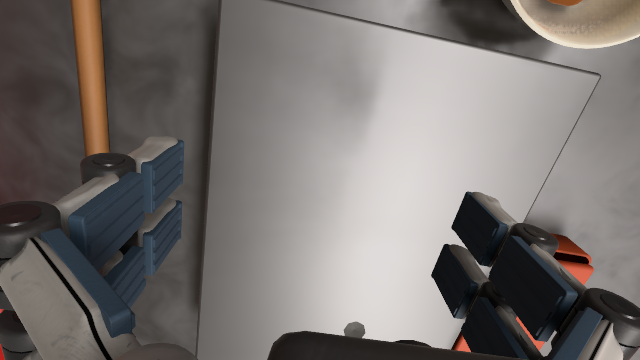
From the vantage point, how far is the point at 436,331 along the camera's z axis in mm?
326

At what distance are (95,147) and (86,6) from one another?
10.4 centimetres

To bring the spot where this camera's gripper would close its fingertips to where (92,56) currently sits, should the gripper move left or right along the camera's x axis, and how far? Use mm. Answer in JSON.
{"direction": "left", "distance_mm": 167}

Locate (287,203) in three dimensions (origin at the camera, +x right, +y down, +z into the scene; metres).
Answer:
(-0.025, 0.018, 0.259)

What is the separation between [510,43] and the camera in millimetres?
258

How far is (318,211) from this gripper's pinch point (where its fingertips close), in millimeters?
114

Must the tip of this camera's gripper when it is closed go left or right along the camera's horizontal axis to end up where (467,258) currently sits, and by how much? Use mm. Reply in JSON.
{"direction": "right", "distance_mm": 65}

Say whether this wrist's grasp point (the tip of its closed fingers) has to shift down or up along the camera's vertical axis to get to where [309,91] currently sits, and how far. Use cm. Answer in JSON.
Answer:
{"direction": "up", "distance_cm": 7.5}

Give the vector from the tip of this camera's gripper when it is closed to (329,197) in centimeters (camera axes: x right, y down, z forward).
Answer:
(0.7, -0.2, 10.9)

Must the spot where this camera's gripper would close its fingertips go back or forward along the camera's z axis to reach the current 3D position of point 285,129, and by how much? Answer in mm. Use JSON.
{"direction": "forward", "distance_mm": 84}

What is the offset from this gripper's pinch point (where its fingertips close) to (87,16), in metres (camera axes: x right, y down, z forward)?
(-0.162, -0.129, 0.082)

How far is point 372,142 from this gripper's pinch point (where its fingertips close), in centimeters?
10.7

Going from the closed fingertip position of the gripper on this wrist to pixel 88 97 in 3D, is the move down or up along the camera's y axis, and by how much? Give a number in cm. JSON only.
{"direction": "up", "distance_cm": 7.8}

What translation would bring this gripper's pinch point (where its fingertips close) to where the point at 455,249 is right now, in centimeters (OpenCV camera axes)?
(6.2, 1.6, 0.2)

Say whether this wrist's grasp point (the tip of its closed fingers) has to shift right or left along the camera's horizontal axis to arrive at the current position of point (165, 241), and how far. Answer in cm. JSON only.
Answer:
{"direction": "left", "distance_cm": 6.1}

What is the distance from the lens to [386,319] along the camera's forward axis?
31.6 centimetres

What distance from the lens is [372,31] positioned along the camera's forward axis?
0.685ft

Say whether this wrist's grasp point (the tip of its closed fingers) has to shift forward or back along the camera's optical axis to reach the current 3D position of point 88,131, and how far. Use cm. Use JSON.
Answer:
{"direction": "forward", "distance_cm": 11.5}
